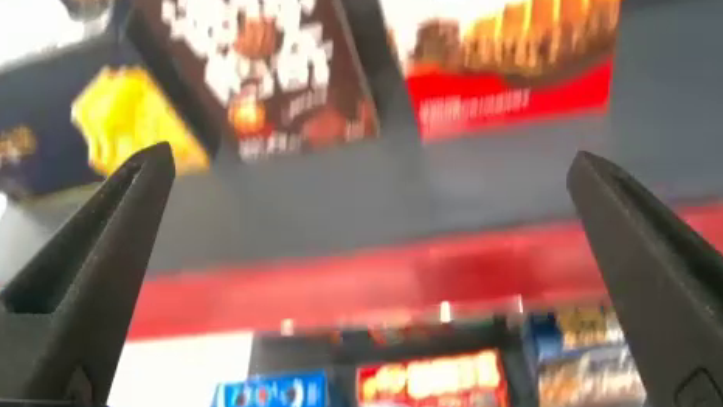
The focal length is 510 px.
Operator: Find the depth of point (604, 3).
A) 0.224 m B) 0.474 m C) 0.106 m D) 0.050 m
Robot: A
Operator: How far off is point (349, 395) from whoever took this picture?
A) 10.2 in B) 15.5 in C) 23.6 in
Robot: C
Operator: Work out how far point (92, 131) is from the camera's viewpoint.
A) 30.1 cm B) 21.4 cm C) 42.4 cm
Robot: A
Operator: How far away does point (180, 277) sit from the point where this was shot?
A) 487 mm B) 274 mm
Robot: B
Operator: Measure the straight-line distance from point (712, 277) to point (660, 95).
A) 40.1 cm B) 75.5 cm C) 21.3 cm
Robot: C
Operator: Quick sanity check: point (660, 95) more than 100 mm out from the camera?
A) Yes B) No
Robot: A
